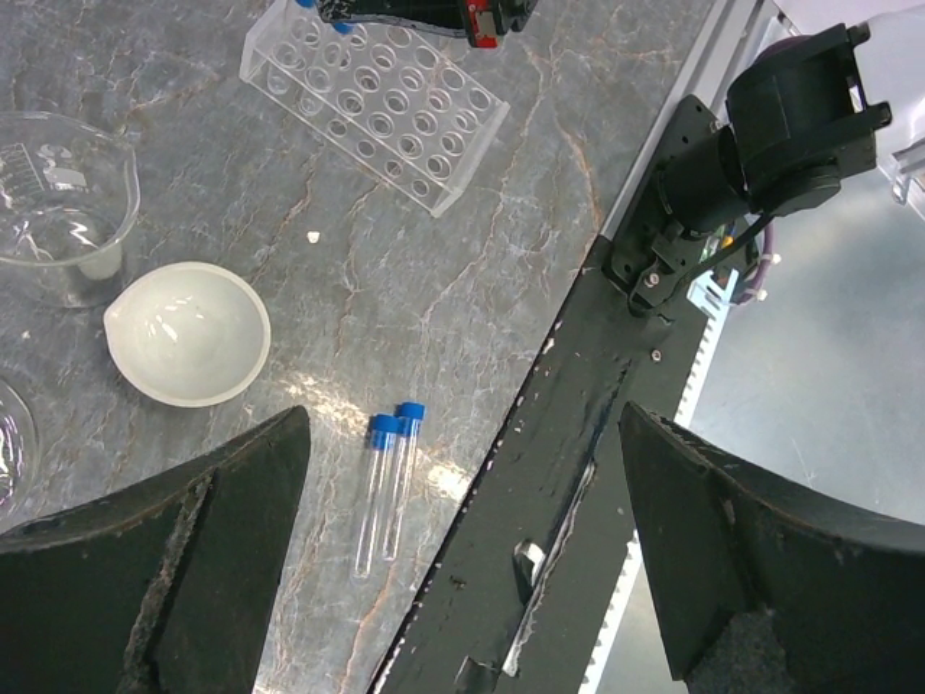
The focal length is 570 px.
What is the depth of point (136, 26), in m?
0.285
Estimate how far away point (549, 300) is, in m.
0.371
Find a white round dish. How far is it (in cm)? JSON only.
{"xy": [188, 331], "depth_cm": 25.6}
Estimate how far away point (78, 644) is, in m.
0.063
